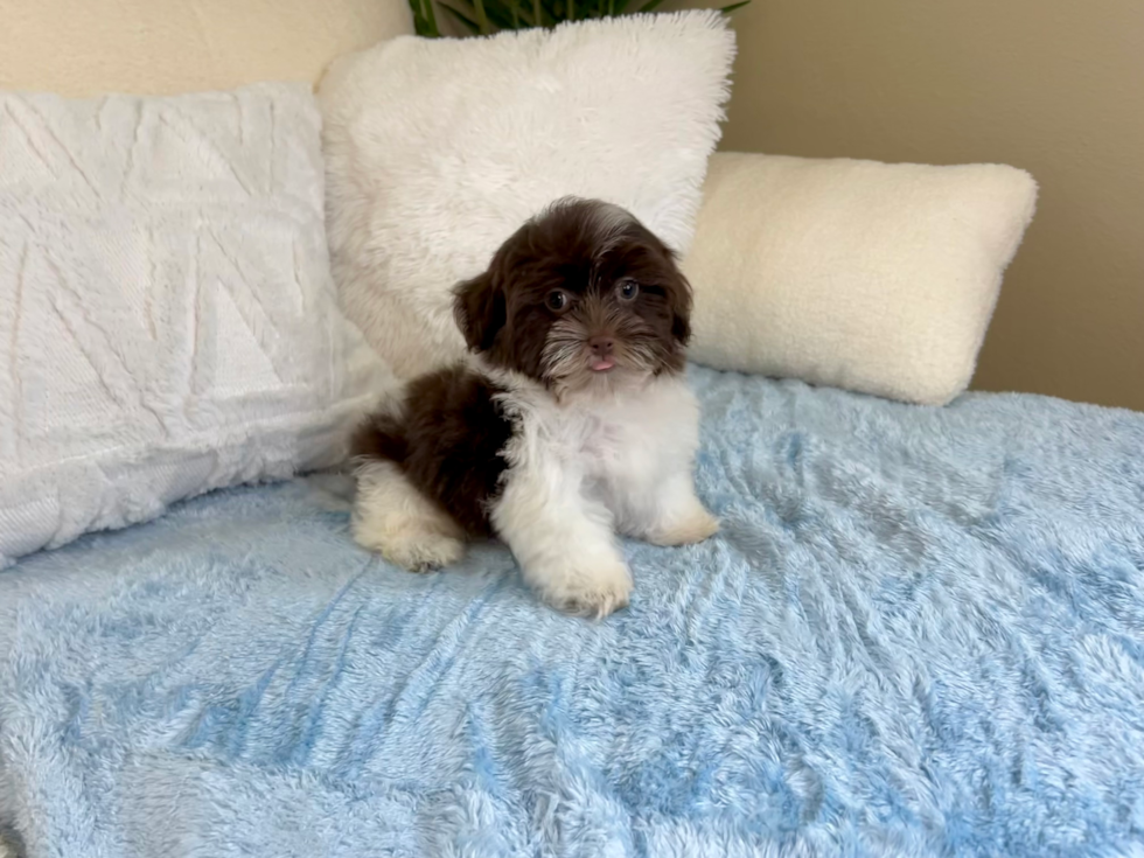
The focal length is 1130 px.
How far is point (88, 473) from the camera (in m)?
0.815
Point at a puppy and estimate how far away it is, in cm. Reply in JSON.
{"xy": [549, 416], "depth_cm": 82.7}
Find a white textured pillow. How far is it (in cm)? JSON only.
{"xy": [506, 155], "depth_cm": 100.6}
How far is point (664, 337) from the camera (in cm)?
81.1
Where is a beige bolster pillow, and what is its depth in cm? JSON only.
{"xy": [852, 269], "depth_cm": 100.2}
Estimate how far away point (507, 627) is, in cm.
72.6
